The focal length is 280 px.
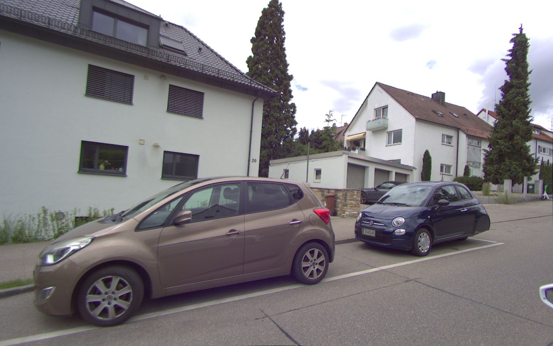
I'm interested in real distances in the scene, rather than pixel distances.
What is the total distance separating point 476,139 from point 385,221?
28781 millimetres

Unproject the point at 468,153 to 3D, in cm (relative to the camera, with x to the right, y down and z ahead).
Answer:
(1859, -206, 2771)

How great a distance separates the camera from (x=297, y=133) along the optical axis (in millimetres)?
41768

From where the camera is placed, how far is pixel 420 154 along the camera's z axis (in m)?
25.8

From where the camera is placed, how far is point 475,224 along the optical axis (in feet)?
22.6

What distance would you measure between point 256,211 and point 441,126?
28464 millimetres

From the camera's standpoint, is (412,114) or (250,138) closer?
(250,138)

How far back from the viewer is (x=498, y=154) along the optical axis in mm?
22527

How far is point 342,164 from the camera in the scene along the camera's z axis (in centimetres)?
1599

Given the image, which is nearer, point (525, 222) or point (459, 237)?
point (459, 237)

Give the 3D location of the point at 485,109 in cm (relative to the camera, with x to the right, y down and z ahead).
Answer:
(3022, -921, 4147)

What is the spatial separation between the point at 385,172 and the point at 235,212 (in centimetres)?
1847

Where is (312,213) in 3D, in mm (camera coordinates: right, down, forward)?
(533, 574, 4440)

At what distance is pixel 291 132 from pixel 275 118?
2.82 meters

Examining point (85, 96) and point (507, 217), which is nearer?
point (85, 96)

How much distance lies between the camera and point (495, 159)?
74.9 ft

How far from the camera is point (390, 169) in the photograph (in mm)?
20171

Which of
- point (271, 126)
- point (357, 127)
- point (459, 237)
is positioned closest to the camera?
point (459, 237)

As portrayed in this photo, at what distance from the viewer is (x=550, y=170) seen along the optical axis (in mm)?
24747

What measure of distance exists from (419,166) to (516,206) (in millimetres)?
11361

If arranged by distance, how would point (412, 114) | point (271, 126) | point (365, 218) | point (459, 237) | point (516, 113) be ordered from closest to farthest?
1. point (365, 218)
2. point (459, 237)
3. point (516, 113)
4. point (412, 114)
5. point (271, 126)

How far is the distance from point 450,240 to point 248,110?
10.3m

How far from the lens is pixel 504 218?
11260 millimetres
